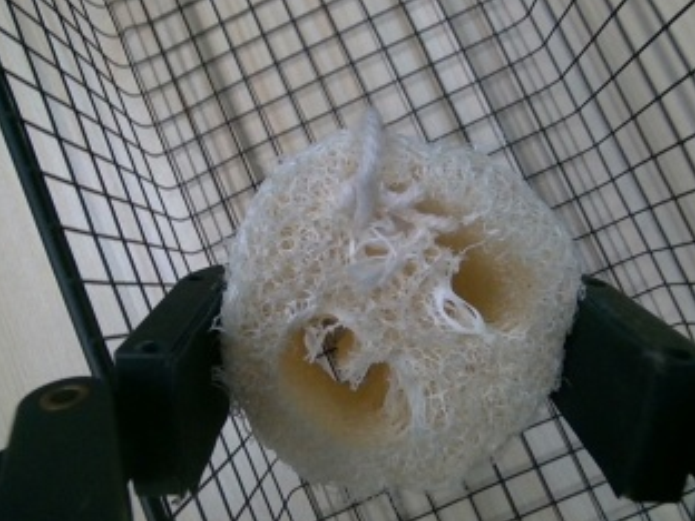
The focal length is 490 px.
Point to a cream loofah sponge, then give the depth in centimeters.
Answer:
(393, 328), 6.6 centimeters

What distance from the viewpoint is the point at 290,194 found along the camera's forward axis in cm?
6.8

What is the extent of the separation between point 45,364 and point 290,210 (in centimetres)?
16.4

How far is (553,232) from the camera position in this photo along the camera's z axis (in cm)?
7.5

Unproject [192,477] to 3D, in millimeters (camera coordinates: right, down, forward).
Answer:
(-23, 32, 72)

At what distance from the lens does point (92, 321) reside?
0.327ft

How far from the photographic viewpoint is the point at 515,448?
16.8 centimetres

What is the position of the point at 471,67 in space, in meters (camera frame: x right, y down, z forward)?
(0.045, -0.070, 0.176)

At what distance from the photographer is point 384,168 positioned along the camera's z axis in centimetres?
7.0

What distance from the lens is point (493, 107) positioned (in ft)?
0.574

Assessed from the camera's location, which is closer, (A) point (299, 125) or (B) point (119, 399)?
(B) point (119, 399)

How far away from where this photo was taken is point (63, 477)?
48 mm

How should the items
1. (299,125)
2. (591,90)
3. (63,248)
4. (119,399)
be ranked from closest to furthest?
(119,399), (63,248), (591,90), (299,125)

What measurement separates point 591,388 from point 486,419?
2.0 centimetres

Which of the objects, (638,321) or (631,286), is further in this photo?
(631,286)

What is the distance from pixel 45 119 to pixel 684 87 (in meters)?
0.238

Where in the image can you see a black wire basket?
(34,194)

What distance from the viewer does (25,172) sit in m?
0.101

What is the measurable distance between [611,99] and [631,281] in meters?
0.065
